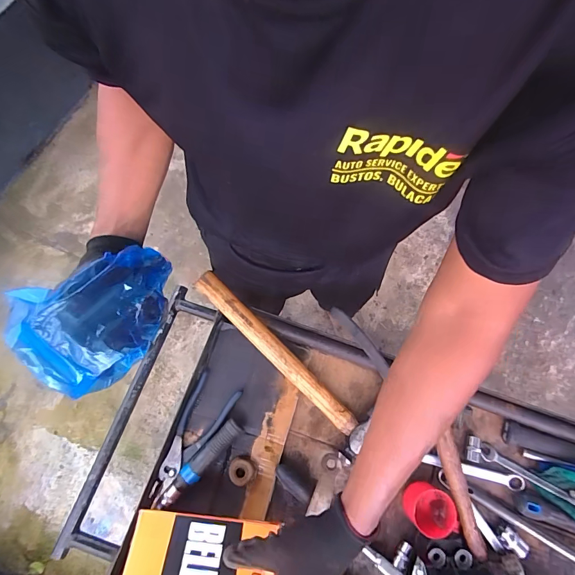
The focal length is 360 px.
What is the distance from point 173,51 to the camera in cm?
23.6

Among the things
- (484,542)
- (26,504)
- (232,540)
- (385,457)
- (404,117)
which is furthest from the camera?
(26,504)

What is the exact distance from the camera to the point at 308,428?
1.996 ft

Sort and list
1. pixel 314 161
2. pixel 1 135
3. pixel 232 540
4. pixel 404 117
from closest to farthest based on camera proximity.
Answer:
1. pixel 404 117
2. pixel 314 161
3. pixel 232 540
4. pixel 1 135

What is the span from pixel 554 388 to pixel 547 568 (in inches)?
42.68

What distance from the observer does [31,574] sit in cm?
119.2

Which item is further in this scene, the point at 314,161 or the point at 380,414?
the point at 380,414

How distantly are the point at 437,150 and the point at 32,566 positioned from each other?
5.512ft

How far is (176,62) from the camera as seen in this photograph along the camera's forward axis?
0.797 feet

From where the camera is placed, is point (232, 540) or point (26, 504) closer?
point (232, 540)

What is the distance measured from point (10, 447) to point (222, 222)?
4.398 ft

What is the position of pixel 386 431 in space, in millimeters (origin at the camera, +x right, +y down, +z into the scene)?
(97, 141, 356)

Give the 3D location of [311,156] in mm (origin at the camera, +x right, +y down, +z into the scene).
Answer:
(18, -97, 269)

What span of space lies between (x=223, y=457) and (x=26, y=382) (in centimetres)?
117.5

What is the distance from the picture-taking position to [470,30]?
6.95 inches

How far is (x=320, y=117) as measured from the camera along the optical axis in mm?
238

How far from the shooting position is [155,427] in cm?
134.3

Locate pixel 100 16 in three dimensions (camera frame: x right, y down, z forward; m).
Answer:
(-0.122, -0.176, 0.236)

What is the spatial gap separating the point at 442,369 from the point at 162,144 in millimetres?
433

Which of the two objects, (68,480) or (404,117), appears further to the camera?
(68,480)

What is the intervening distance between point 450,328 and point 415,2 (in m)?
0.249

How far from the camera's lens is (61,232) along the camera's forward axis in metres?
1.534

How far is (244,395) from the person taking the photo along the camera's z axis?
0.614m
